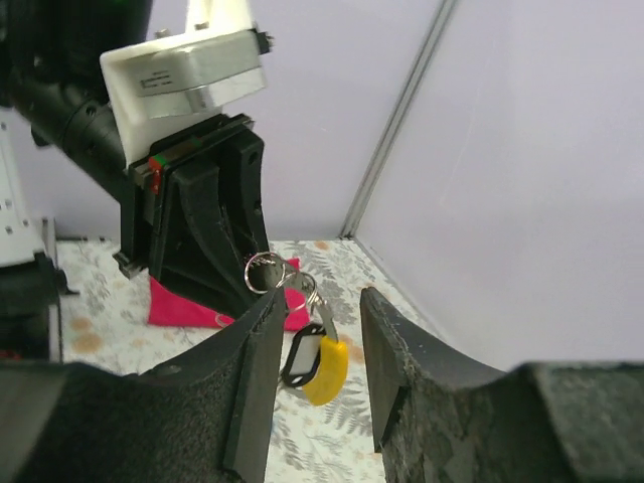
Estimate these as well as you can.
Of the two, the spot at (x=58, y=358) and the spot at (x=628, y=336), the farther is the spot at (x=628, y=336).
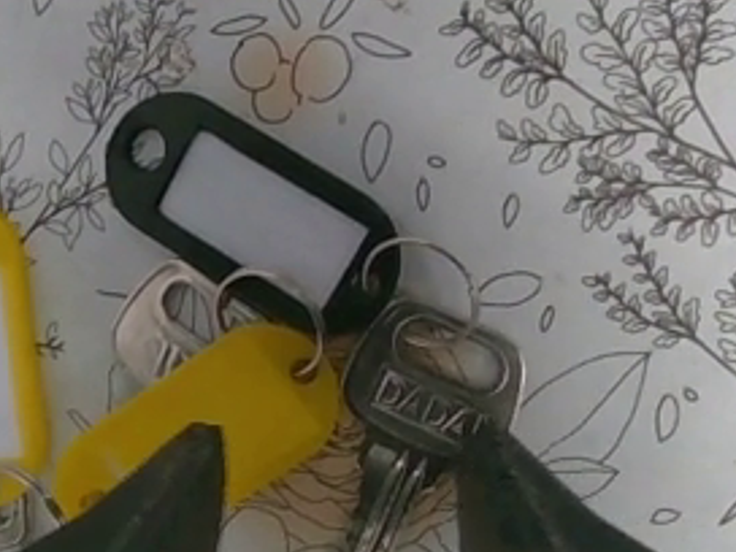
Of the two, the spot at (x=147, y=550) and the spot at (x=631, y=193), the farther is the spot at (x=631, y=193).
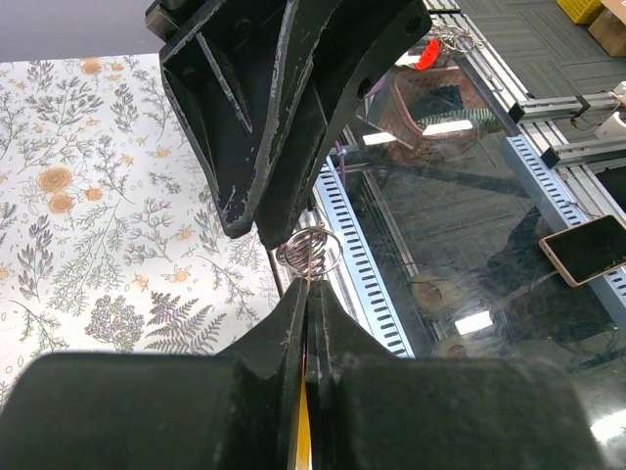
Of the two, the spot at (x=584, y=110) and the spot at (x=36, y=157), the farther is the spot at (x=584, y=110).
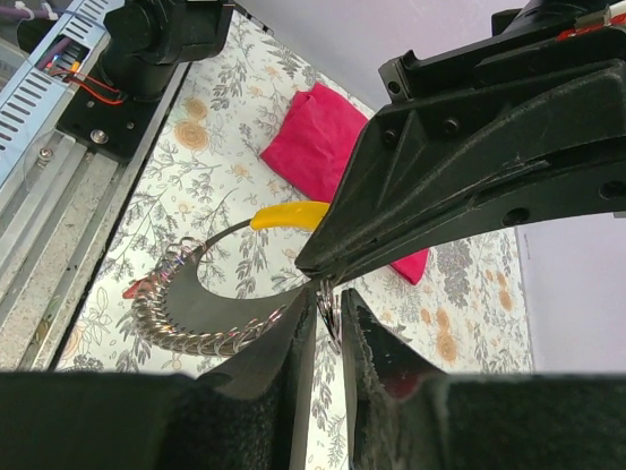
Of the two, the spot at (x=253, y=160) and the spot at (x=109, y=315), the farther is the spot at (x=253, y=160).
